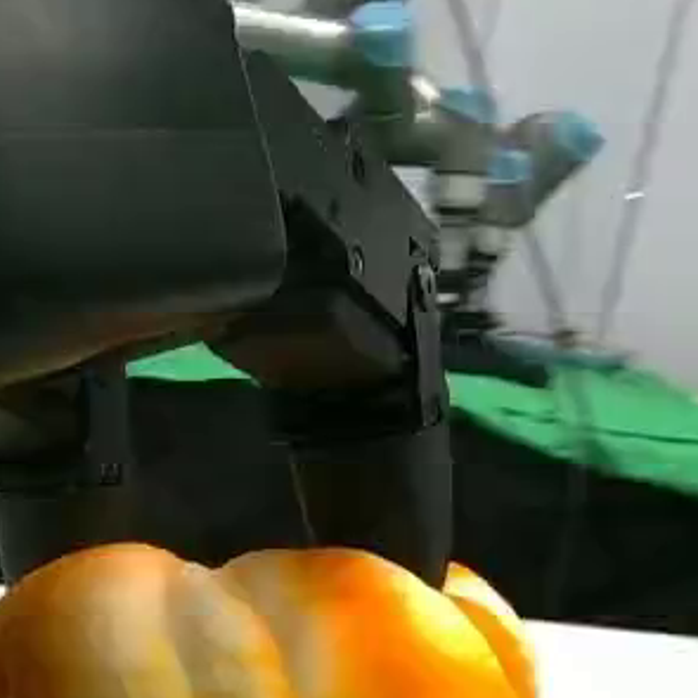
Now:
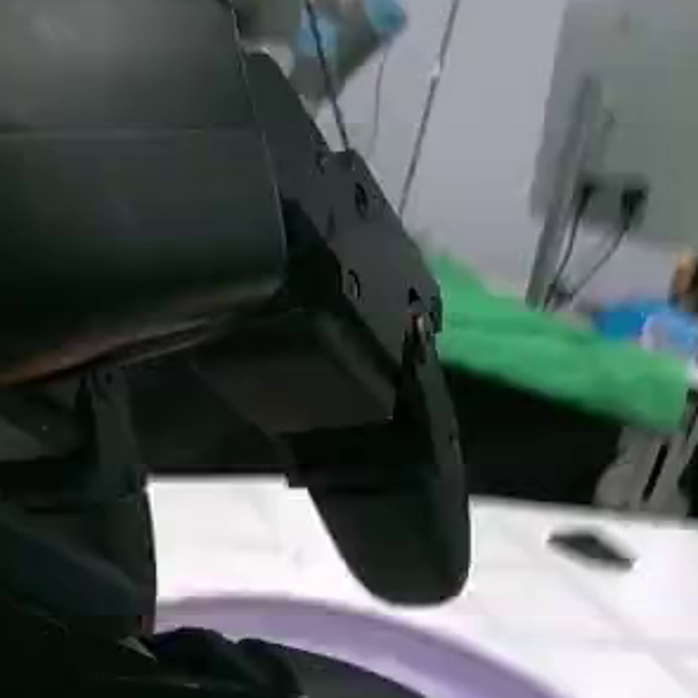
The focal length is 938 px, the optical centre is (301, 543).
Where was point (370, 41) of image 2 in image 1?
[565, 167]
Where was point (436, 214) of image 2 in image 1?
[643, 336]
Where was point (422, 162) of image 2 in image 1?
[627, 285]
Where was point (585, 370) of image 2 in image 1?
out of view
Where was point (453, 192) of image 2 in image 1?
[657, 309]
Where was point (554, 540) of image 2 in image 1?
out of view
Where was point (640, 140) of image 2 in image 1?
out of view
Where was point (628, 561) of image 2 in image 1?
out of view
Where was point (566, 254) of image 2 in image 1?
out of view
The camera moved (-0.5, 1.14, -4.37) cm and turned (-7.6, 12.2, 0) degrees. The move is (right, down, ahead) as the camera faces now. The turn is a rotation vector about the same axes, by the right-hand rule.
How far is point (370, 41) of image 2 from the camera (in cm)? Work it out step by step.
Match in image 1: (565, 167)
Lens distortion: too large to triangulate
Depth ≈ 133.5 cm
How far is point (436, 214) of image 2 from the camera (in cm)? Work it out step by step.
Match in image 1: (643, 336)
Lens distortion: small
With the camera's turn undone = (643, 336) rotated by (7.6, -12.2, 0) degrees = (438, 215)
Parallax in x = 438 − 436 = 2 px, too small to triangulate
Depth ≈ 216.6 cm
